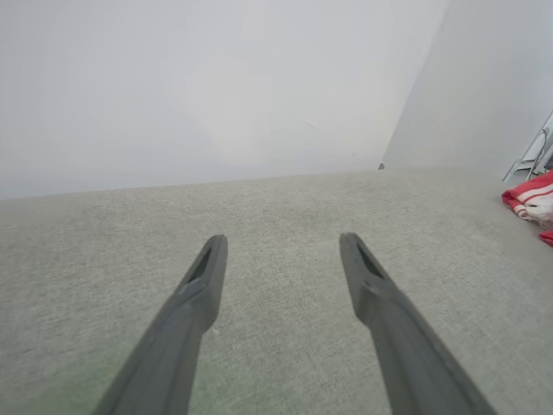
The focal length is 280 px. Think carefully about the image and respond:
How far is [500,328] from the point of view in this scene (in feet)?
0.622

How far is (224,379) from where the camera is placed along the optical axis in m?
0.138

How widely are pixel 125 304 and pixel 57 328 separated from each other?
3.3 cm

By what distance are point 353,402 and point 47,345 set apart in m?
0.154

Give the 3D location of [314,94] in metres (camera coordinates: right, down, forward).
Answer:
(0.069, -0.206, 0.506)

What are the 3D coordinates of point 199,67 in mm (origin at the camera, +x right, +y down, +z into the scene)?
(-108, -197, 389)

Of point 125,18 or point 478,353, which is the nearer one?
point 478,353

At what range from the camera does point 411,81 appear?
0.606m

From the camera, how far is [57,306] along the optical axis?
6.22 inches

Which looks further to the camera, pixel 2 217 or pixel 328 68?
pixel 328 68

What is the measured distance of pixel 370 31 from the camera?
484mm

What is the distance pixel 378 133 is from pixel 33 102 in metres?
0.623

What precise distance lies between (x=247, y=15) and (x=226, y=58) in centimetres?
6.3

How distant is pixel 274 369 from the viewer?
145mm

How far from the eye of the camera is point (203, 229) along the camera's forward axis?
0.758ft

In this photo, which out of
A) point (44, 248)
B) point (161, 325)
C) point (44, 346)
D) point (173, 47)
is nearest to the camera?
point (161, 325)

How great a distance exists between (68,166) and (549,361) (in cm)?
53.0

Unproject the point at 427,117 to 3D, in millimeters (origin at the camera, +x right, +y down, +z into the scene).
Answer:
(400, -238, 724)

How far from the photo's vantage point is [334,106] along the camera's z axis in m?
0.544

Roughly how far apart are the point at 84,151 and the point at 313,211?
32.1cm

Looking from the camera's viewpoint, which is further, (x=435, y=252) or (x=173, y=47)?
(x=173, y=47)

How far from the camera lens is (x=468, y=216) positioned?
12.65 inches

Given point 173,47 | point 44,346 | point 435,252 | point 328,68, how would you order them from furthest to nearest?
point 328,68 → point 173,47 → point 435,252 → point 44,346
